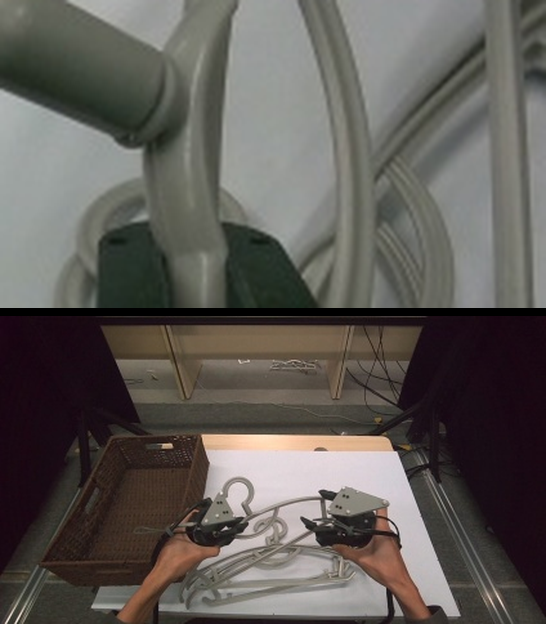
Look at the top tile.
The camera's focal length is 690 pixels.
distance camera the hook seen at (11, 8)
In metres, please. 0.070
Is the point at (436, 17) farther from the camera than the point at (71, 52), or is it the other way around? point at (436, 17)
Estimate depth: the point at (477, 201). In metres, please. 0.283
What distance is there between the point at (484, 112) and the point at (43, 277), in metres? 0.192
